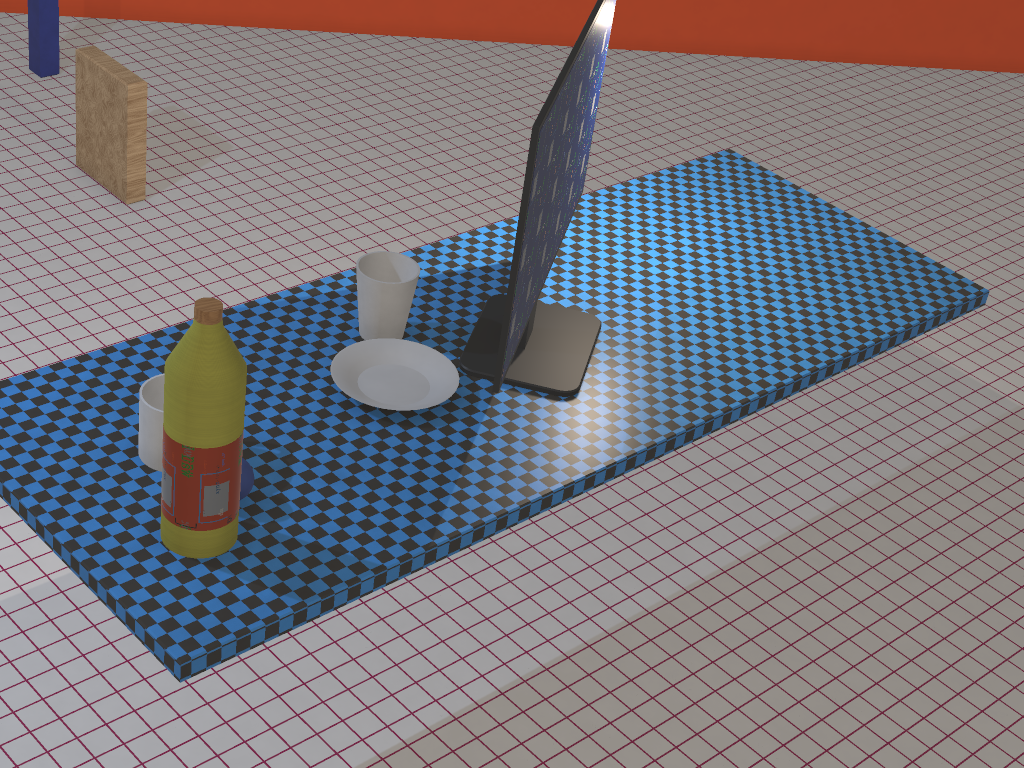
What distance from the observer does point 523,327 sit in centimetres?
223.1

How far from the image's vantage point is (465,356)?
2.367 m

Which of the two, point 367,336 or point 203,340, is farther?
point 367,336

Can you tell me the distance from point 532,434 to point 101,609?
0.891 m

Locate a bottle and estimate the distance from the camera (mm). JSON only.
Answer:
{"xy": [203, 437], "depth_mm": 1867}

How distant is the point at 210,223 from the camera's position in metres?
3.819

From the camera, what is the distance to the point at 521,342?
2.397 meters

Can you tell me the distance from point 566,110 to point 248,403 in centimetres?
55.2

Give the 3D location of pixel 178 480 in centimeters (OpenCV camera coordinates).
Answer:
(-36.8, 10.6, 190.4)

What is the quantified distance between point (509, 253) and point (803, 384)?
0.497 meters

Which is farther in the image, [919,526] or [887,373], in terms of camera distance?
[887,373]

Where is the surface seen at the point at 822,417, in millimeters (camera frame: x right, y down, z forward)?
(628, 68, 3493)

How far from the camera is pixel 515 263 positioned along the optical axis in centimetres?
202.8

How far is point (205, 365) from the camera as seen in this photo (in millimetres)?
1829

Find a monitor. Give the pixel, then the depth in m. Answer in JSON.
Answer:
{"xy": [540, 235], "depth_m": 2.182}

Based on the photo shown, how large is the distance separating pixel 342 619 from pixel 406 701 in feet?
0.678

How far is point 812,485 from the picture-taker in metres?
3.290

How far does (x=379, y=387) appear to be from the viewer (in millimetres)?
2287

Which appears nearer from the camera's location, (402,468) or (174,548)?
(174,548)
